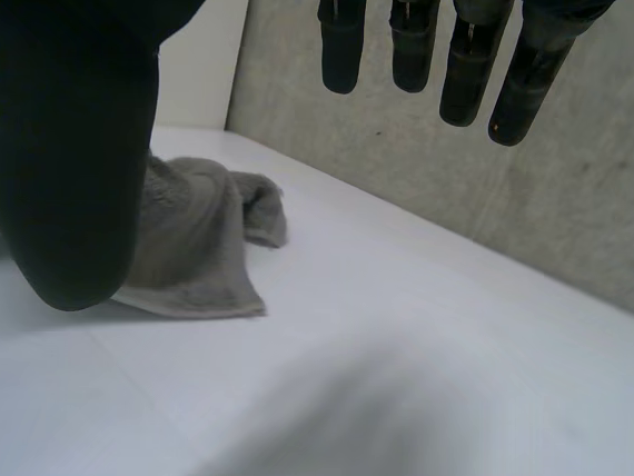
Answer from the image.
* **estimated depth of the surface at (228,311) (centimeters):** 31.6
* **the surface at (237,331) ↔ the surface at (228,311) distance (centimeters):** 2.3
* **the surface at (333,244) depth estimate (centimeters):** 49.4
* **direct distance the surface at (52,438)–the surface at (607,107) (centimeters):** 63.7
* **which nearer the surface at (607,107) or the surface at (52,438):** surface at (52,438)
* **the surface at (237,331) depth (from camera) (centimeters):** 29.8
